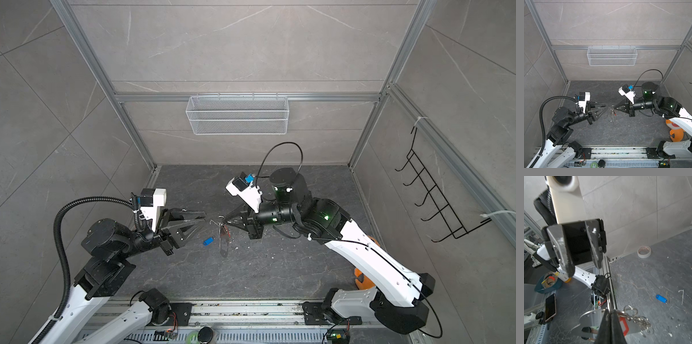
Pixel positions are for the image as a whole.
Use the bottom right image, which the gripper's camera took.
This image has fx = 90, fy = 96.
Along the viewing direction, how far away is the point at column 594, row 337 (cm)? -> 38.8 cm.
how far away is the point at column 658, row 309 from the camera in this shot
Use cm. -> 42.8 cm.
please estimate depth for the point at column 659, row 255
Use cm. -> 60.9 cm.
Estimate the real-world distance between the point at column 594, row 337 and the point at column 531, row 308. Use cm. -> 61.9 cm.
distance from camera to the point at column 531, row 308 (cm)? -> 72.6 cm.
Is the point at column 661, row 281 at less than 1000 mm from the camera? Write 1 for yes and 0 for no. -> 1
